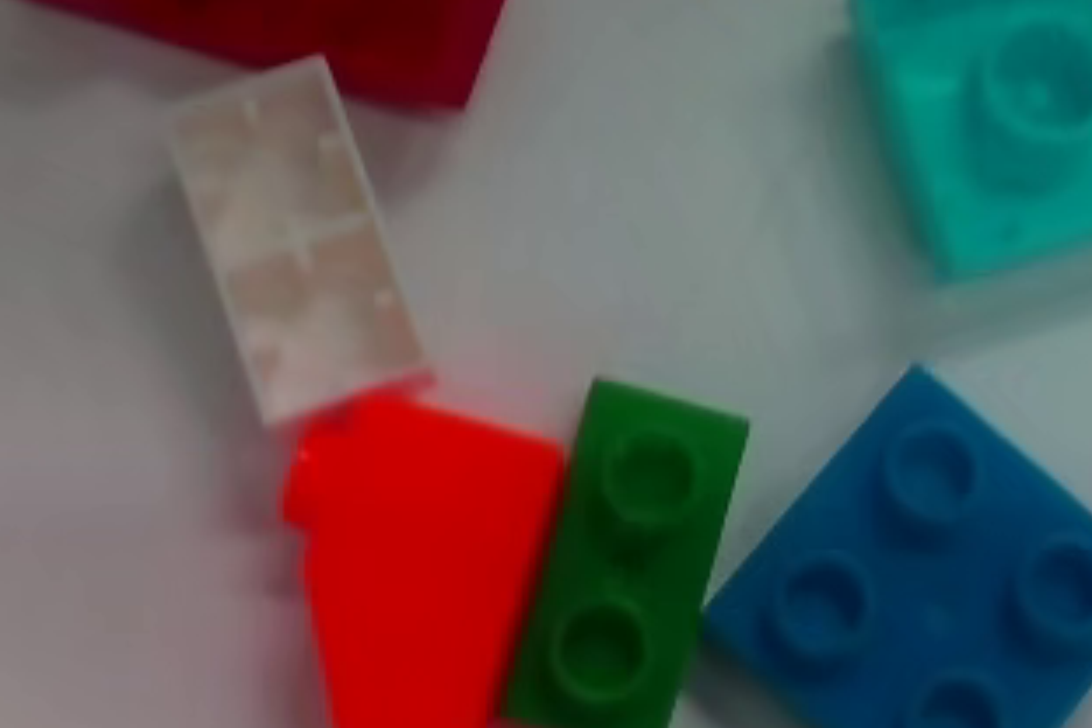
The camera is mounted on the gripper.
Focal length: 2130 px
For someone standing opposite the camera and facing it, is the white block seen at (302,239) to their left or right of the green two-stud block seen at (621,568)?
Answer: Right.
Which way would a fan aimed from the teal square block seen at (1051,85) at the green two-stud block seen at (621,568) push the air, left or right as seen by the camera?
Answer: Left.
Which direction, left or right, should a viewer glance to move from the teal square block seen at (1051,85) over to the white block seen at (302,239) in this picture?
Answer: Left.
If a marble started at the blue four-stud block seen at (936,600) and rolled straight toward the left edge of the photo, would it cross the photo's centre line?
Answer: Yes.
